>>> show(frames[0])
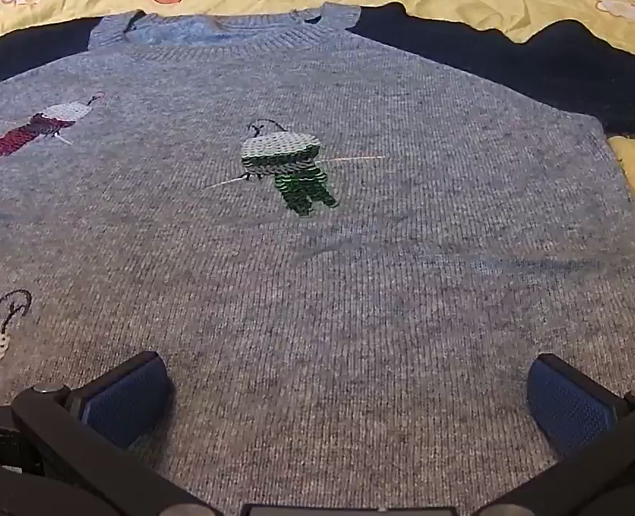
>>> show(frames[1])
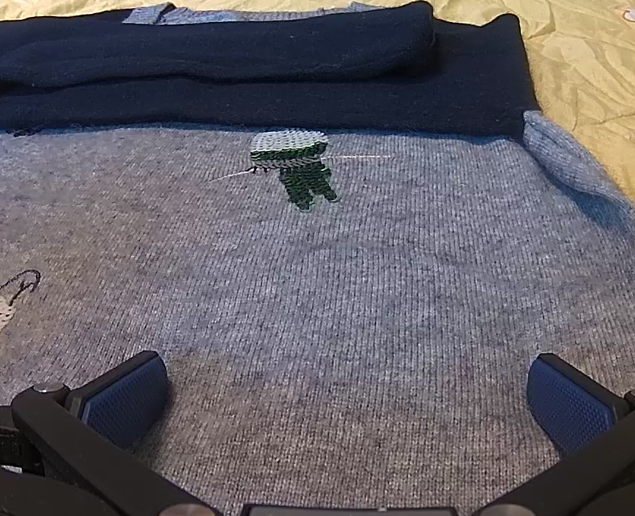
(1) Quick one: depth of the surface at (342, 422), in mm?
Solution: 136
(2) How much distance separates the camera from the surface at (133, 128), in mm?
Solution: 259
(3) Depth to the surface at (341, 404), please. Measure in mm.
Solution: 140
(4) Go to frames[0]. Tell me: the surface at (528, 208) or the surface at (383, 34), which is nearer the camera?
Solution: surface at (528, 208)
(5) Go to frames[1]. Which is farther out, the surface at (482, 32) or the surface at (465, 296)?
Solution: surface at (482, 32)
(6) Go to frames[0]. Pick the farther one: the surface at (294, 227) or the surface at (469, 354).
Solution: surface at (294, 227)
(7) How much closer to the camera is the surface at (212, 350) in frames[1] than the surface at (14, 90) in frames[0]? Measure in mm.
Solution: 154
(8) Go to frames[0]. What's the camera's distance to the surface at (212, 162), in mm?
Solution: 231
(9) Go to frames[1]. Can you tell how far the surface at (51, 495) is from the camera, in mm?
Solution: 59
